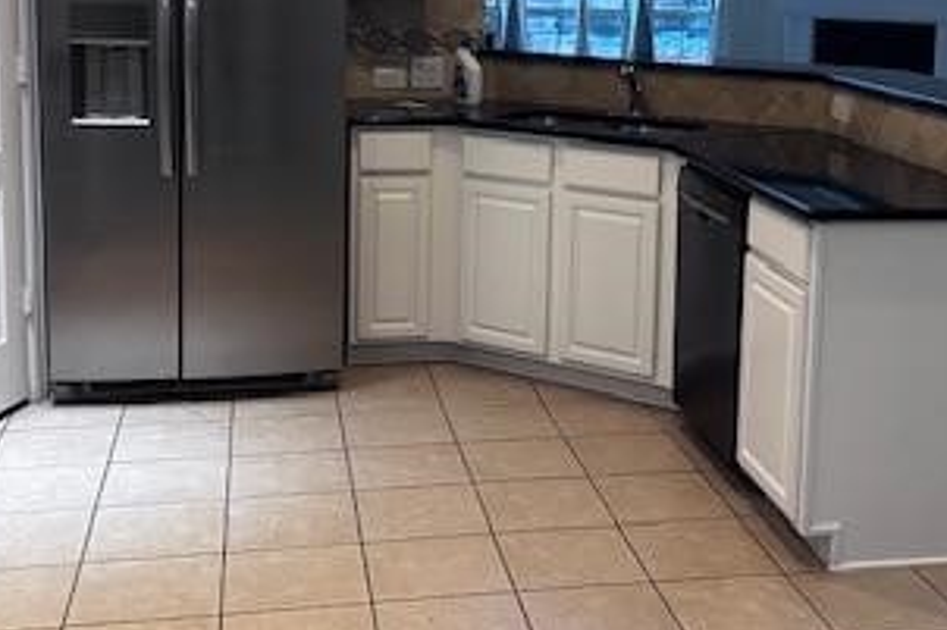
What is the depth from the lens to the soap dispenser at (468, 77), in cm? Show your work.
Opposite edges: (466, 46), (472, 108)
True span across the view ≈ 23.0 cm
Span in pixels = √((472 - 466)² + (108 - 46)²) = 62 px
Focal length ≈ 1350 px
Distance from the camera = focal length × true span / span in pixels = 1350 × 23.0 / 62 = 500.8 cm
